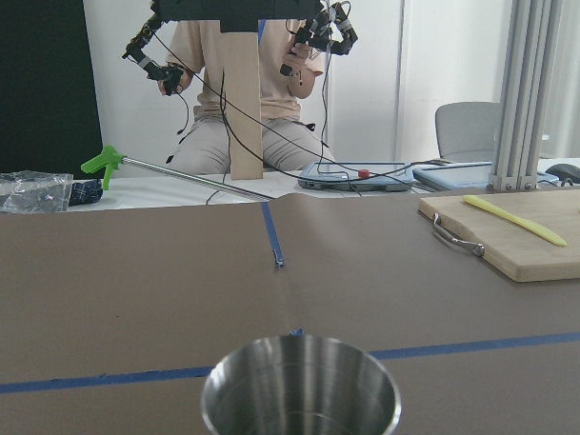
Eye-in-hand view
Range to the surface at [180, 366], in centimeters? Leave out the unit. 30.2
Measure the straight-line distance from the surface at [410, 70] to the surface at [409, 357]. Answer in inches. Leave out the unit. 101.0
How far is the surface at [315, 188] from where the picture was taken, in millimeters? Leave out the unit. 1159
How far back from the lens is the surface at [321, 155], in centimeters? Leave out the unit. 148.7
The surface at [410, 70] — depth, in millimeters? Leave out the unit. 2606
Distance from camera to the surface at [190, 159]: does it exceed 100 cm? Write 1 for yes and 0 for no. 1
